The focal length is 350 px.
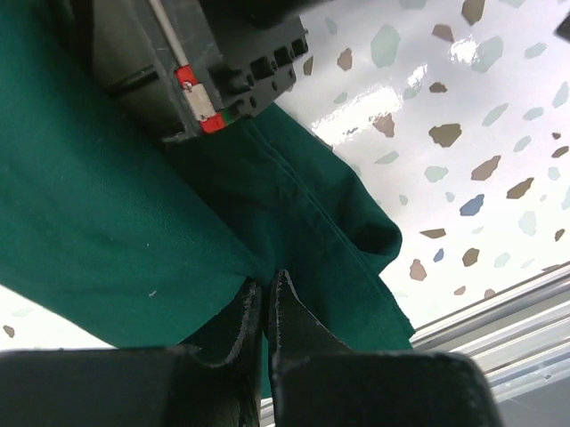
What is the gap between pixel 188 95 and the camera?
0.335 feet

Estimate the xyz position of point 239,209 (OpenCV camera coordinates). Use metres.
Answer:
(-0.028, -0.004, 0.188)

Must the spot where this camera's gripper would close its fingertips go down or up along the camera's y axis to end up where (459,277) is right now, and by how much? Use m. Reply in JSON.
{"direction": "down", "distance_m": 0.022}

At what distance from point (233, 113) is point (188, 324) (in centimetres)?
13.0

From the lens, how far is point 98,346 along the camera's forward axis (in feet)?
0.90

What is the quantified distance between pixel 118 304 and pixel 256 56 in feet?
0.53

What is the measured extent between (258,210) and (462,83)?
13.8 cm

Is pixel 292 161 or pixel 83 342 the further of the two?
pixel 83 342

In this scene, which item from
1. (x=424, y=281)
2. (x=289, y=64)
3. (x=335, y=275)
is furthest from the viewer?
(x=424, y=281)

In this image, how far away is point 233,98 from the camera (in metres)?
0.10

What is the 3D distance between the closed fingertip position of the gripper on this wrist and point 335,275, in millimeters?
38

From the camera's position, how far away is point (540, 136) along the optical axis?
21.4cm

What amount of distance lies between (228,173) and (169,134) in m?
0.06

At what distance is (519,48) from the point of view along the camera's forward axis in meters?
0.19

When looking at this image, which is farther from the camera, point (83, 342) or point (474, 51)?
point (83, 342)

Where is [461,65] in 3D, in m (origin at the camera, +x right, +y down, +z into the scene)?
(0.096, -0.085, 0.193)

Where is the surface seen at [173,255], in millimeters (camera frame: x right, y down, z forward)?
(-55, 18, 162)

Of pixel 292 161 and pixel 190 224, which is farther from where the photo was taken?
pixel 292 161

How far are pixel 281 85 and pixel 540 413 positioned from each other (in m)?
0.40

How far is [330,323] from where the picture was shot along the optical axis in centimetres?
16.4

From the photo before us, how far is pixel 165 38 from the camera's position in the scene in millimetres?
96

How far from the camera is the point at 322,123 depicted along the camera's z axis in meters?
0.20

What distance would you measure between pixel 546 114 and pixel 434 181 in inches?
2.96

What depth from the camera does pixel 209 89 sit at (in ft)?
0.32

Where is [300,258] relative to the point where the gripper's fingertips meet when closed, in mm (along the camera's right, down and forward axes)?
(13, -3, 29)

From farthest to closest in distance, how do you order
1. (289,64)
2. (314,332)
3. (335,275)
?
(335,275) → (289,64) → (314,332)

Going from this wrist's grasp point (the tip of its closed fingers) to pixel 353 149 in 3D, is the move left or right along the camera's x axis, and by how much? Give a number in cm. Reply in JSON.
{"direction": "right", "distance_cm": 4.6}
